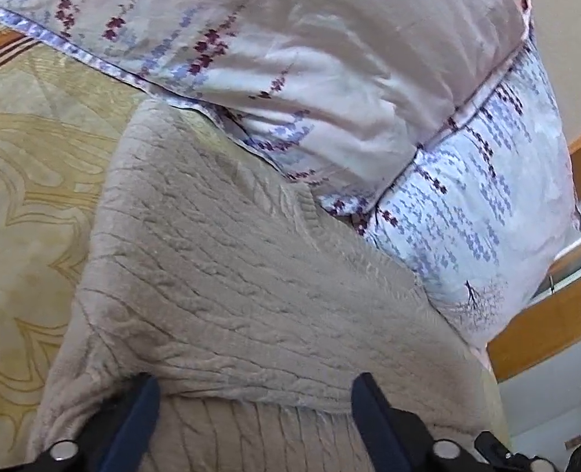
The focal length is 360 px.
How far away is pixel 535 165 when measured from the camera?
0.397 meters

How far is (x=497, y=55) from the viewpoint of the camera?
314 millimetres

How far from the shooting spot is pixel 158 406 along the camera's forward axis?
93mm

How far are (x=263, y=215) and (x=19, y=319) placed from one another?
16.4cm

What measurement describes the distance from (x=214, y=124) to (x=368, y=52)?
0.447ft

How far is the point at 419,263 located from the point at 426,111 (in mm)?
165

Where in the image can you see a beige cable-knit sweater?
(246, 285)

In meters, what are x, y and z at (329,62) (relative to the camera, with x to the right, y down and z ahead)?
(0.032, -0.136, 0.253)

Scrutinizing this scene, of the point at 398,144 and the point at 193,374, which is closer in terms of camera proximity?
the point at 193,374

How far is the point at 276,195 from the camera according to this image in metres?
0.263

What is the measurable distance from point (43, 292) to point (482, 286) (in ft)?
1.552

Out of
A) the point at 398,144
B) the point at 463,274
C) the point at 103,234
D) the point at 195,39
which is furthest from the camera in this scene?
the point at 463,274

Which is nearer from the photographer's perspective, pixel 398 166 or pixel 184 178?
pixel 184 178

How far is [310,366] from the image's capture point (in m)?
0.185

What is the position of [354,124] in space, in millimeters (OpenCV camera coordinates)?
(53, -93, 284)

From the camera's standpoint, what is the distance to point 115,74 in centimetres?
21.6

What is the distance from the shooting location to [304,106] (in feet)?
0.853

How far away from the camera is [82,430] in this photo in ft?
0.227
